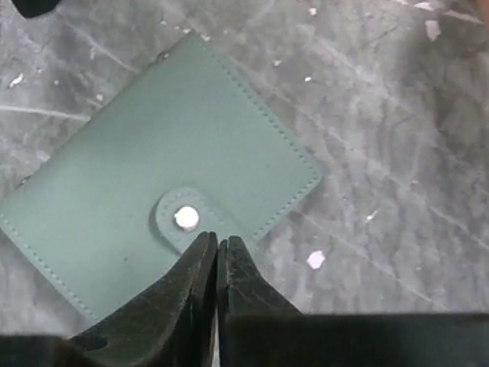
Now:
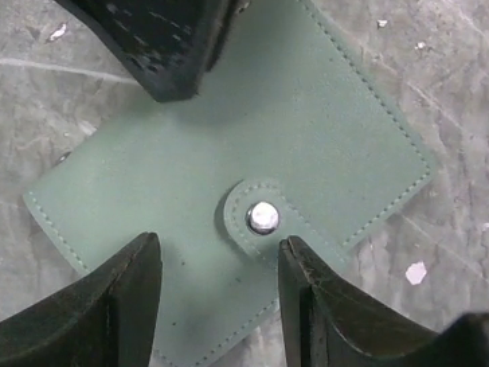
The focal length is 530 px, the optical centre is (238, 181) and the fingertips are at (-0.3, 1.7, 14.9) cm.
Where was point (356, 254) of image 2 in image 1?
[267, 247]
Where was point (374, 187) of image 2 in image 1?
[274, 191]
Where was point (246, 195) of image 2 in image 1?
[172, 202]
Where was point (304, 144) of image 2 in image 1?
[217, 160]
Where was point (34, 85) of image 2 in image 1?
out of view
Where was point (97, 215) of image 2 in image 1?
[54, 225]
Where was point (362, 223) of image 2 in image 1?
[266, 220]
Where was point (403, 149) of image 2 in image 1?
[294, 161]
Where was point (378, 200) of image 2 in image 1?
[277, 202]
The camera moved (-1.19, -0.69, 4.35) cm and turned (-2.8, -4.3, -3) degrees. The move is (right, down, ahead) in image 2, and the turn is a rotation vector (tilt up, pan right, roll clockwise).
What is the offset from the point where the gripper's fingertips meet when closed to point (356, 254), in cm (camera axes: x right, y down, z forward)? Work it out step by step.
In image 1: (267, 247)
Lens distortion: small
Without the rotation = (267, 247) rotated by (2.8, 4.3, 3) degrees = (304, 224)
Disparity in x = 304 − 356 = -52 px
Pixels from centre = 304 − 238 = 66 px
Depth = (focal length × move right − pixels from centre × move ahead) / disparity = (530 × (-1.19) − 66 × 4.35) / (-52) = (-630.7 − 287.1) / (-52) = -917.8 / (-52) = 17.6 cm
Right of the camera = (x − centre x) × depth / focal length = (356 − 238) × 17.6 / 530 = 3.9 cm
Down from the camera = (y − centre y) × depth / focal length = (254 − 181) × 17.6 / 530 = 2.4 cm
Offset = (right, down, depth) − fingertips = (3.9, 2.4, 17.6) − (-0.3, 1.7, 14.9) = (4.2, 0.7, 2.7) cm
Between the fingers? no
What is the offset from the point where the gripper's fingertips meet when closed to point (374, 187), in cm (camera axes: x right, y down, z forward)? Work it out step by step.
In image 1: (274, 191)
Lens distortion: small
Without the rotation = (274, 191) rotated by (2.8, 4.3, 3) degrees = (314, 168)
Disparity in x = 314 − 374 = -60 px
Pixels from centre = 314 − 238 = 76 px
Depth = (focal length × move right − pixels from centre × move ahead) / disparity = (530 × (-1.19) − 76 × 4.35) / (-60) = (-630.7 − 330.6) / (-60) = -961.3 / (-60) = 16.0 cm
Right of the camera = (x − centre x) × depth / focal length = (374 − 238) × 16.0 / 530 = 4.1 cm
Down from the camera = (y − centre y) × depth / focal length = (187 − 181) × 16.0 / 530 = 0.2 cm
Offset = (right, down, depth) − fingertips = (4.1, 0.2, 16.0) − (-0.3, 1.7, 14.9) = (4.4, -1.5, 1.1) cm
Between the fingers? no
